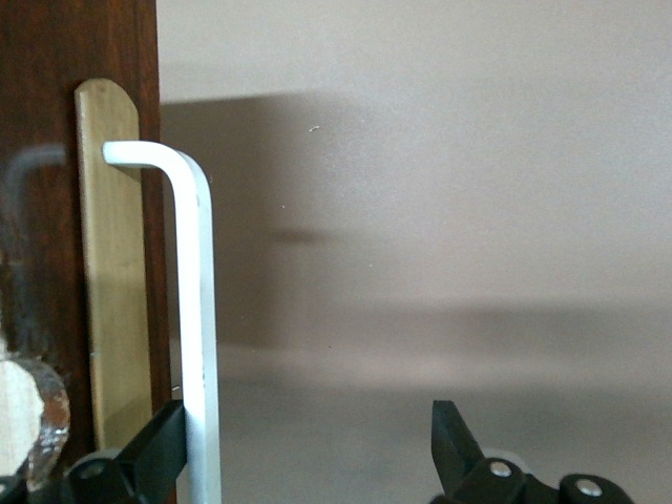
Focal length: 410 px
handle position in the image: (x=197, y=316)
